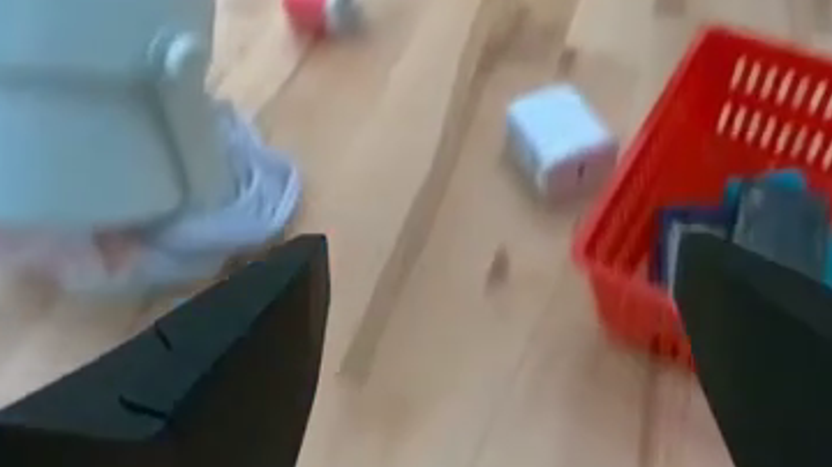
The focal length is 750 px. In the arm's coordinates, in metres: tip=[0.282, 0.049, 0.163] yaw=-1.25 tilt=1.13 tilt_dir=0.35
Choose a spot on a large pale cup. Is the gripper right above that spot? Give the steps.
Large pale cup: at (63, 8)
Where the gripper would land: below the picture
Gap right in the picture ≈ -0.137 m
Gap up in the picture ≈ 0.138 m
Picture right, in the arm's axes = (cos(yaw), sin(yaw)) = (cos(-1.25), sin(-1.25)) = (0.315, -0.949)
Picture up, in the arm's axes = (-sin(yaw), cos(yaw)) = (0.949, 0.315)
Move = gap right × picture right + gap up × picture up = -0.137 × (0.315, -0.949) + 0.138 × (0.949, 0.315) = (0.088, 0.173) m
New position = tip + move = (0.282, 0.049) + (0.088, 0.173) = (0.370, 0.222) m
Length of the move = √(0.088² + 0.173²) = 0.194 m
Lined up (within 0.02 m)? 0.194 ≥ 0.02, so no
